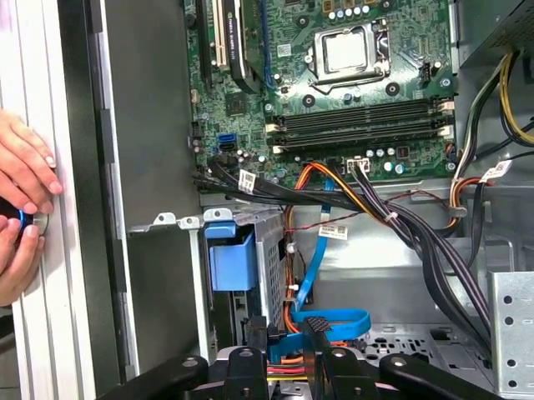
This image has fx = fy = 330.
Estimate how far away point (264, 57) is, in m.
0.310
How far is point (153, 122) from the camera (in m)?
0.271
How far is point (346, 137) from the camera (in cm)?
29.5
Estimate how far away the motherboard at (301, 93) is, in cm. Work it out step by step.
Real size: about 24.6 cm
Opposite edges: (191, 93), (454, 93)
Apparent size = 454 - 191 = 263 px
Depth = focal length * real size / apparent size = 330 * 24.6 / 263 = 30.9 cm
